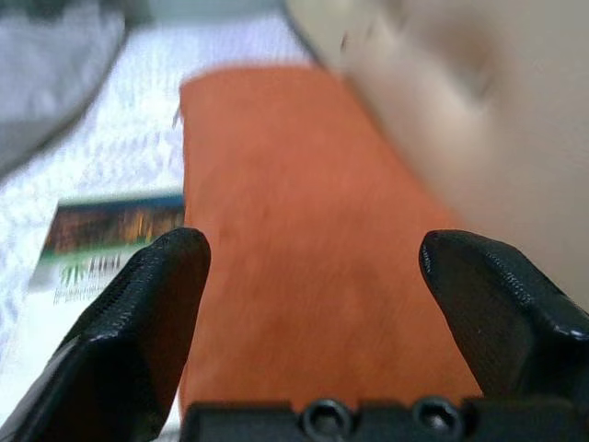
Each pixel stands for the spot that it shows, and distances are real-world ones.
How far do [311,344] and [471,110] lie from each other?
0.221m

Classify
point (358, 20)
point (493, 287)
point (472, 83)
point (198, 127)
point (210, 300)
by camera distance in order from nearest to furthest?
point (493, 287) → point (210, 300) → point (472, 83) → point (198, 127) → point (358, 20)

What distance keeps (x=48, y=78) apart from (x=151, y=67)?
17.7cm

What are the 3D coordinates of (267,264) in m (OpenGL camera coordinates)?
(-0.018, -0.030, -0.246)

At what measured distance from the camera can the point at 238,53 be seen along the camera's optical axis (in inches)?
30.47

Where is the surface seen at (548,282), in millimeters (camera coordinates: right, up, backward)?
(47, -12, -68)

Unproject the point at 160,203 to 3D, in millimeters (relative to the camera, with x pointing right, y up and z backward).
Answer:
(-155, 18, -431)

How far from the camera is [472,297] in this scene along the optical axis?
80mm

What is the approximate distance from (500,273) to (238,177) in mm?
263

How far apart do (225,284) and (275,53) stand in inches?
25.83

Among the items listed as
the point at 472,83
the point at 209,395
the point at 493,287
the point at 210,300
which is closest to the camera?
the point at 493,287

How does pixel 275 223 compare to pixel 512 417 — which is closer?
pixel 512 417

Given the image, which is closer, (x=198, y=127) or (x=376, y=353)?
(x=376, y=353)

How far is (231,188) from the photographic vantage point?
30.8 cm

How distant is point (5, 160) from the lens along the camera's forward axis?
469 millimetres

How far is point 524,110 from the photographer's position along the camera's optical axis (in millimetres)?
242

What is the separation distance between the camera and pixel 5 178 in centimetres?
47.1

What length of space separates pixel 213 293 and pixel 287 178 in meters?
0.111

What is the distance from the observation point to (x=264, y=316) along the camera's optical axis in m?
0.223

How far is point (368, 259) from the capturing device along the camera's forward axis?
24.5 centimetres

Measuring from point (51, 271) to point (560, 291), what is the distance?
41.0 cm

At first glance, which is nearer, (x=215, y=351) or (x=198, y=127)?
(x=215, y=351)

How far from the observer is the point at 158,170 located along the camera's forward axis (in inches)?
18.86
